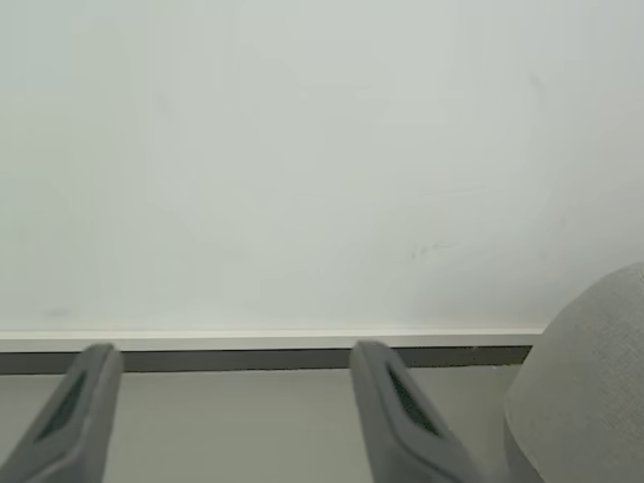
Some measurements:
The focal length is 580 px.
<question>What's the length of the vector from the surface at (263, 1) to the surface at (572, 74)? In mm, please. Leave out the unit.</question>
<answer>384</answer>
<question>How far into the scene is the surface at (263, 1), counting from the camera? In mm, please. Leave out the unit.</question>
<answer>603</answer>
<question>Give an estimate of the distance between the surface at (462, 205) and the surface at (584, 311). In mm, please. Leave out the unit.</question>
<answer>232</answer>
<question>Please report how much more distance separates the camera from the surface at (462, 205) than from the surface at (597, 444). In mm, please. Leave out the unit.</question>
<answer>240</answer>
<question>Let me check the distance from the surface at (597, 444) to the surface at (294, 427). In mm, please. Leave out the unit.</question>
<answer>353</answer>
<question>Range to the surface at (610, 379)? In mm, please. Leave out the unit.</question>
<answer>565</answer>
